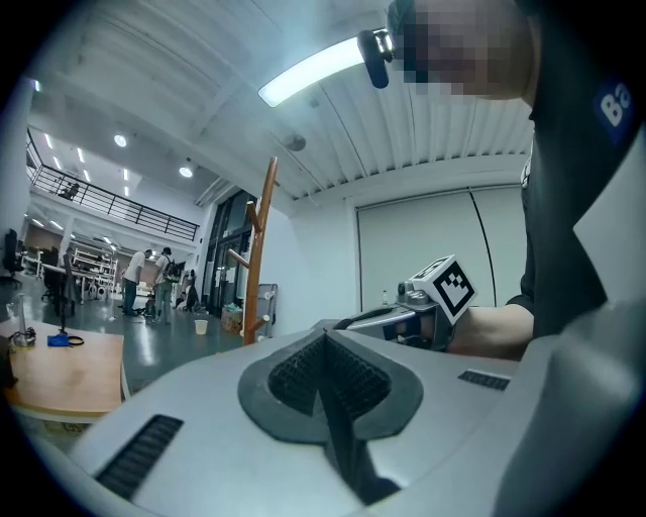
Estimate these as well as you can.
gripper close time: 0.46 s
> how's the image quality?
wide fisheye view, dark corners, a bit soft
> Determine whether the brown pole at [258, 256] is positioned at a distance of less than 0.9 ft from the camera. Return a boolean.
false
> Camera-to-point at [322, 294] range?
6.9 ft, roughly.
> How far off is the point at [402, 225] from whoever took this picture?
Approximately 6.6 ft.
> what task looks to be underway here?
Someone seems to be handling a gripper device with a marker cube on it, but the exact task isn't clear.
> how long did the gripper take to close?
0.46 s
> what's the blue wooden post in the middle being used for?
The wooden post is brown, not blue, and it looks like a stand with pegs, maybe a coat rack.
